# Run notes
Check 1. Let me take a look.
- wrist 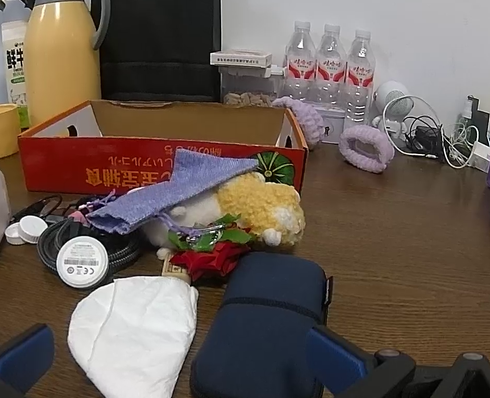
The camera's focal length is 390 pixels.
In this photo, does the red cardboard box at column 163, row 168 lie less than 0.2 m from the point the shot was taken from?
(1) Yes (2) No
2
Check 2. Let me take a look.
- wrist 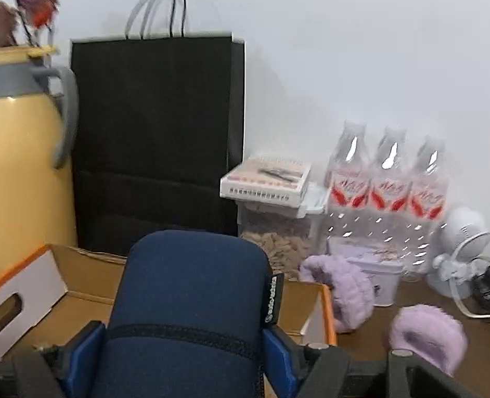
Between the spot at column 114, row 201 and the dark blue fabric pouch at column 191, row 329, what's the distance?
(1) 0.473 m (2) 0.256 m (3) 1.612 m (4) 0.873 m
1
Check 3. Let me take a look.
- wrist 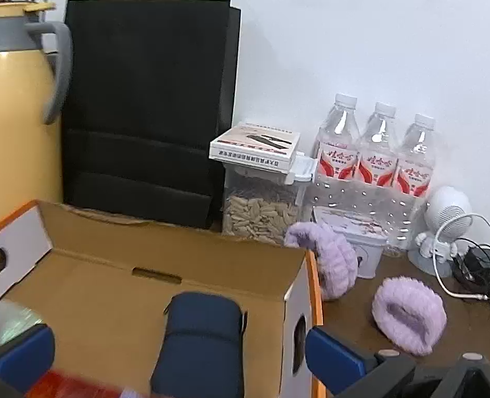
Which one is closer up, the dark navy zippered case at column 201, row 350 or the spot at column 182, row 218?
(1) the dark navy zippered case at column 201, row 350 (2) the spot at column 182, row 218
1
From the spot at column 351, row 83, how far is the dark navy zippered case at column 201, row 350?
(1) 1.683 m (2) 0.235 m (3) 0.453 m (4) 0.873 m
3
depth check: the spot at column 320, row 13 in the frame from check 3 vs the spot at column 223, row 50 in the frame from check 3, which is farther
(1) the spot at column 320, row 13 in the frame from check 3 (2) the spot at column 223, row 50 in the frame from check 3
1
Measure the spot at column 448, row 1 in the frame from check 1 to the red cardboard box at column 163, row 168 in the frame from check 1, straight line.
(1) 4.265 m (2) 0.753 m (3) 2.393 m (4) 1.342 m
2
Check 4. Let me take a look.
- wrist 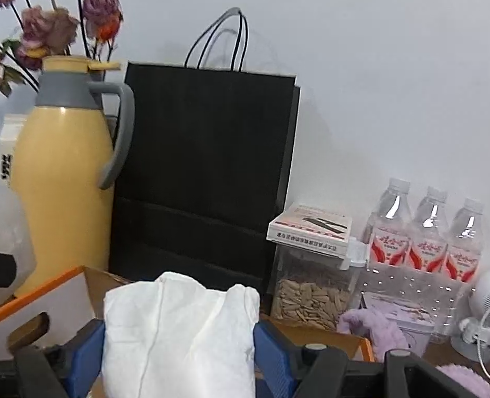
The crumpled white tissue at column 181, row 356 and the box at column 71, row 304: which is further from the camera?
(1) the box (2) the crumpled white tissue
1
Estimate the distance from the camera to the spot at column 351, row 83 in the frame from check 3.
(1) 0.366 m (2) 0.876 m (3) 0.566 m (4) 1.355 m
3
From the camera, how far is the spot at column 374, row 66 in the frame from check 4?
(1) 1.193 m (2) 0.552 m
2
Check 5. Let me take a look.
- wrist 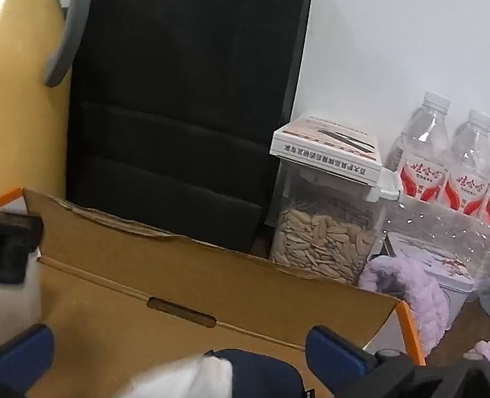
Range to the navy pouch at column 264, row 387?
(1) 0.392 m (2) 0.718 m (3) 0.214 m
3
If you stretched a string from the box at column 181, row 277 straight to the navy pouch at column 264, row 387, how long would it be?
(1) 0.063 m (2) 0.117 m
2
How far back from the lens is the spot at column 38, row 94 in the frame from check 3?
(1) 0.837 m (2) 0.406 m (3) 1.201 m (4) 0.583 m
2
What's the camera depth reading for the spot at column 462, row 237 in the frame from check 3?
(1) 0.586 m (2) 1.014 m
1
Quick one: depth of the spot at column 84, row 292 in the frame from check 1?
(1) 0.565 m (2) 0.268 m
2
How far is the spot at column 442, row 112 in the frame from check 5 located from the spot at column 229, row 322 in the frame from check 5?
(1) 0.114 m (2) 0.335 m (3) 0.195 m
2
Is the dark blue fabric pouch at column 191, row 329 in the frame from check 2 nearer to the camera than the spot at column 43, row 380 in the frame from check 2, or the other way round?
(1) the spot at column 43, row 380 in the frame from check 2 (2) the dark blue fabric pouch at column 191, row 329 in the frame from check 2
1
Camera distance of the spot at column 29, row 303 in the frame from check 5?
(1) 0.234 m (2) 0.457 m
1
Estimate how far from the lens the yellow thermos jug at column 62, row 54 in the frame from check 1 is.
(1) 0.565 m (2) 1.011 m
1
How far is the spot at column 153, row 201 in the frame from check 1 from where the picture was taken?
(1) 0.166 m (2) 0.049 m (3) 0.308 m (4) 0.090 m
3
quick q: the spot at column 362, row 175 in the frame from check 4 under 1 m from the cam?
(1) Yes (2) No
1
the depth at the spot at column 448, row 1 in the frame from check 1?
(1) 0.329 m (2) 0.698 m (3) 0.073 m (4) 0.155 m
2
